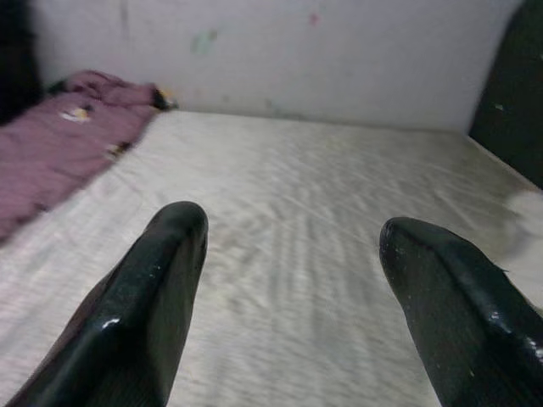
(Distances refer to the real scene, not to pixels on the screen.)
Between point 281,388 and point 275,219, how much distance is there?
384 millimetres

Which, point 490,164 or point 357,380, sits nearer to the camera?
point 357,380

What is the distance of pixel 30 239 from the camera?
0.650m

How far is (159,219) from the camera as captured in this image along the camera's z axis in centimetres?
8.9

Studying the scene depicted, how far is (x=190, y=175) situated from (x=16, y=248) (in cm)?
41.0

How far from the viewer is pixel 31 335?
0.476 m

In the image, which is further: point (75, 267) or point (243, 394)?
point (75, 267)

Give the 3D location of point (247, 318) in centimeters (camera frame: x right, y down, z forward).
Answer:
(-4.1, 17.7, 52.7)

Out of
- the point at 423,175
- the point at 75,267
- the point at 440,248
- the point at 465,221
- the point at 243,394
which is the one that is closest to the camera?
the point at 440,248

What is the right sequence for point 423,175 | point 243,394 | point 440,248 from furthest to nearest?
point 423,175, point 243,394, point 440,248

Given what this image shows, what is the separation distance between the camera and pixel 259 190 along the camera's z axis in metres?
0.876

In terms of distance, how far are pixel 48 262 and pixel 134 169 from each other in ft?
1.265

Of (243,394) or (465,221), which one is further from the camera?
(465,221)

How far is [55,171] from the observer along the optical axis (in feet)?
2.805

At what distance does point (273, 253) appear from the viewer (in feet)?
2.174

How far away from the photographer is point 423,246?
7.9 cm

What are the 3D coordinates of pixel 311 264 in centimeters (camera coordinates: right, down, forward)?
(7.0, 11.5, 64.5)

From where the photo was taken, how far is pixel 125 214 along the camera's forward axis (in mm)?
745

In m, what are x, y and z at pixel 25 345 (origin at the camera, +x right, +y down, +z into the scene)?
(-0.333, 0.192, 0.463)

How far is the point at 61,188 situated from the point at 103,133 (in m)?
0.316

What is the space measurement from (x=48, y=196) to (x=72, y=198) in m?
0.046

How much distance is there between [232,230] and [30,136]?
2.409 feet

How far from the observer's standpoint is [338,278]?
616mm
